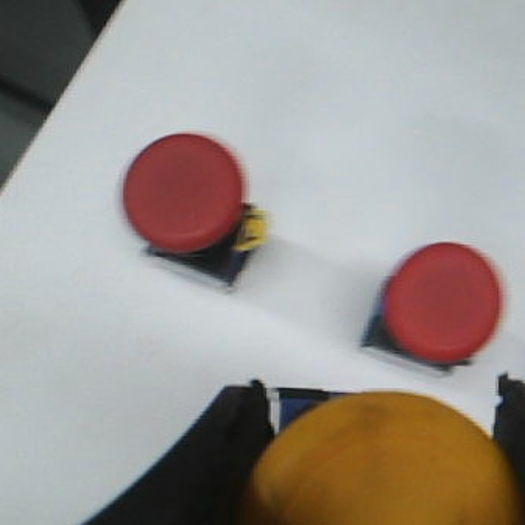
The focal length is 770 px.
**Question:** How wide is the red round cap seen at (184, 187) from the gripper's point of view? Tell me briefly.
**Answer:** About 36 millimeters, judging by the image.

